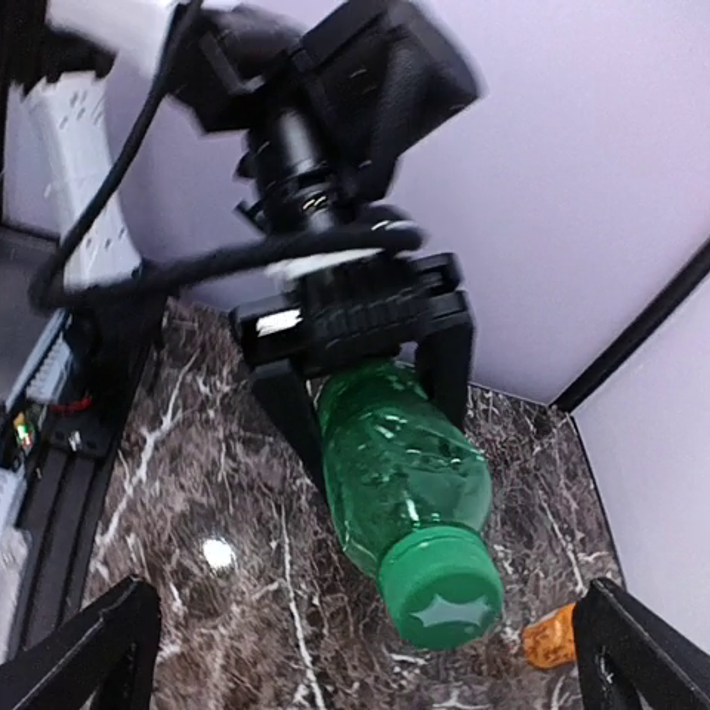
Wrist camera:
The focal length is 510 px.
Prompt: Is the cap located at (x=438, y=577) off the gripper's direction of travel by a distance greater than 4 cm?
Response: no

Prompt: jaws right of the green bottle?
Response: no

